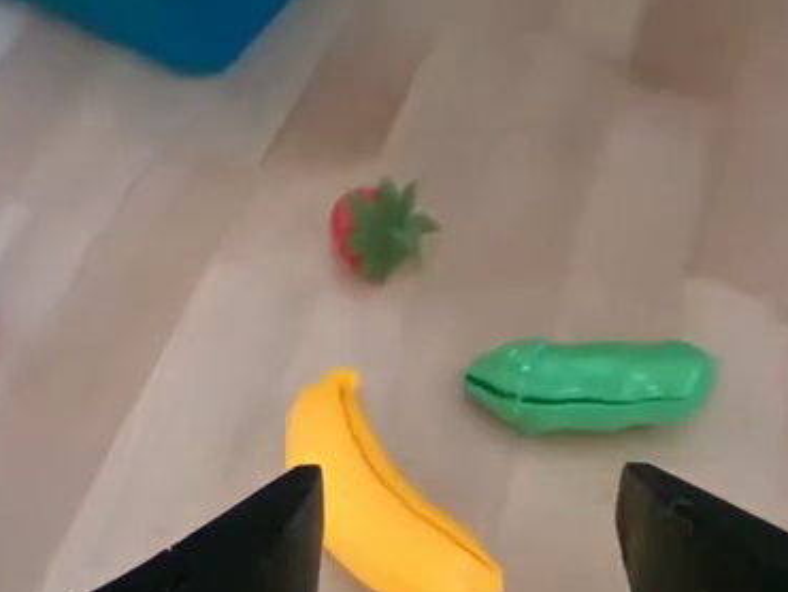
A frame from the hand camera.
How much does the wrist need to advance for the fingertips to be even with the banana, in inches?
about 3.5 inches
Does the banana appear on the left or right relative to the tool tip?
left
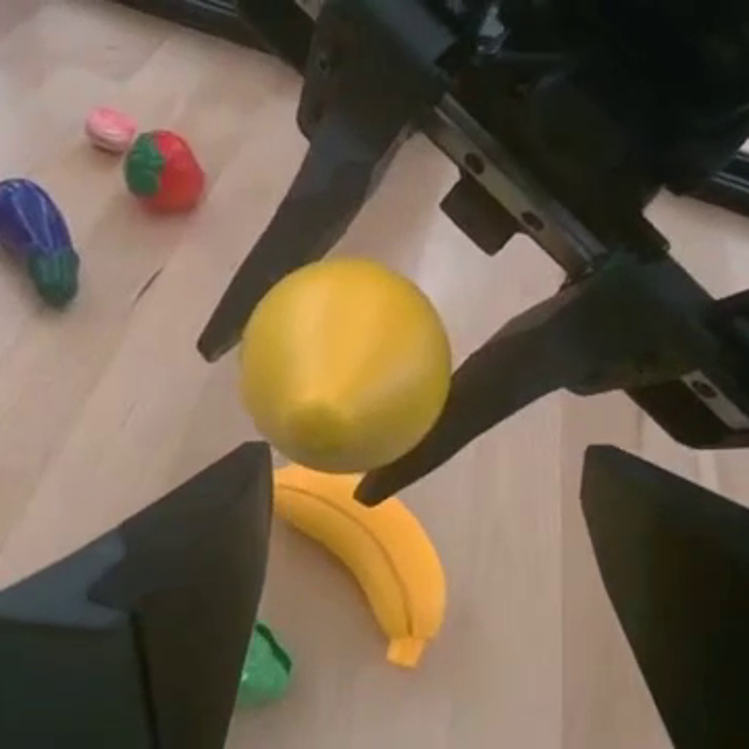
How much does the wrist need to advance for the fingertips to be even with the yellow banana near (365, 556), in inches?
about 5.3 inches
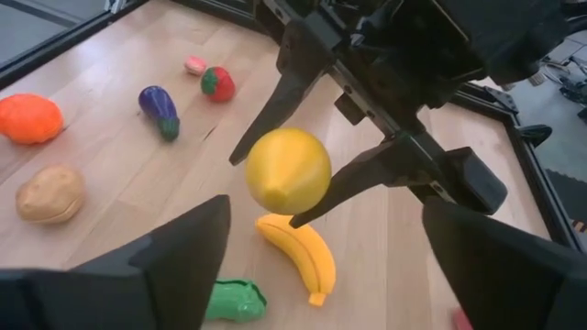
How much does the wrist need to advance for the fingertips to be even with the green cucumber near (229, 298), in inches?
about 3.3 inches
